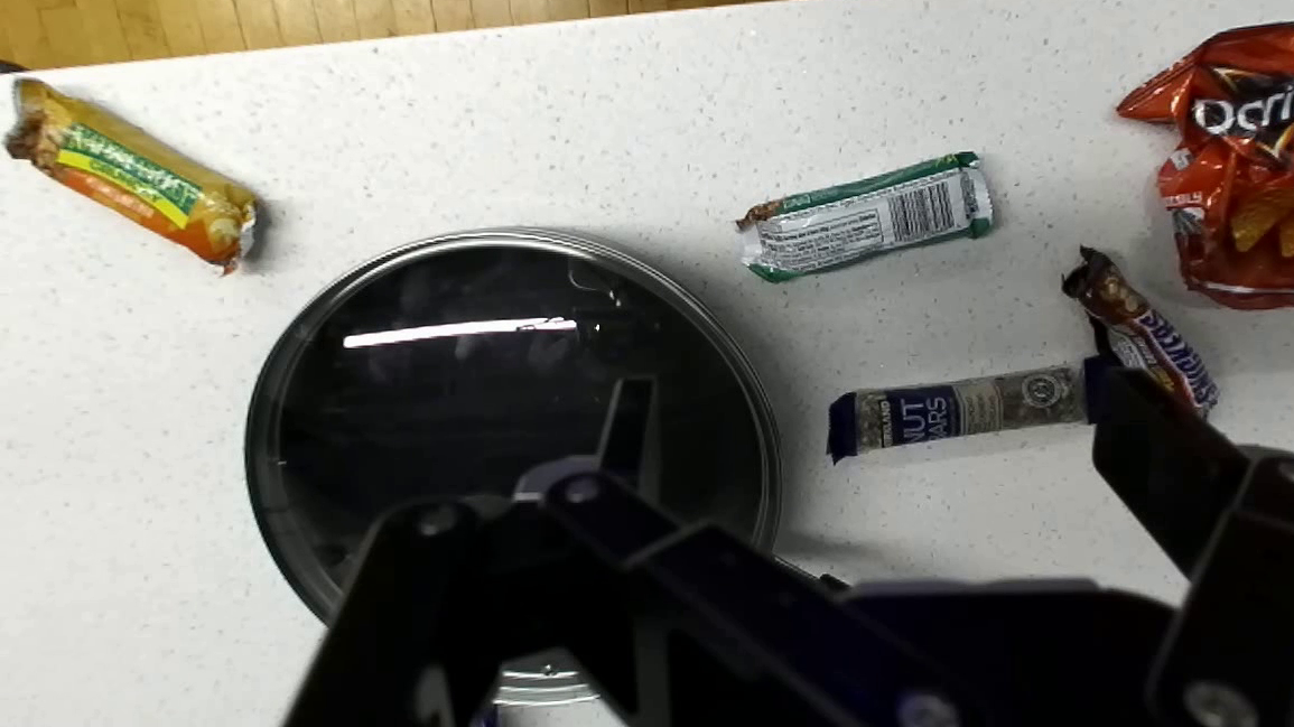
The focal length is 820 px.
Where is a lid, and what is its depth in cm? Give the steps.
Position in the image: (445, 366)
Opposite edges: (247, 451), (750, 369)
Size in pixels = sqrt((750 - 247)**2 + (451 - 369)**2) = 510 px
Physical size ~ 26.4 cm
Depth = focal length * physical size / size in pixels = 820 * 26.4 / 510 = 42.4 cm
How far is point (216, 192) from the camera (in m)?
0.422
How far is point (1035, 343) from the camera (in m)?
0.473
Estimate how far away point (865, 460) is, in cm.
49.7
